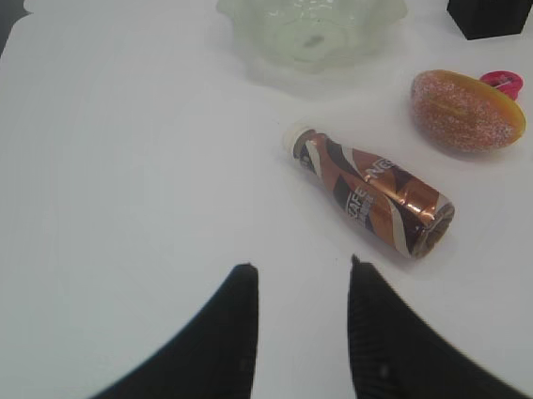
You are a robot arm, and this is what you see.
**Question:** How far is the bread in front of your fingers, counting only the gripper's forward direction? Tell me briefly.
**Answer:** Approximately 31.4 cm.

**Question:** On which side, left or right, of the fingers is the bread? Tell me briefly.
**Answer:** Right for the bread.

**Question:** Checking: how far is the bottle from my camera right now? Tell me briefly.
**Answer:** Its depth is about 36.5 cm.

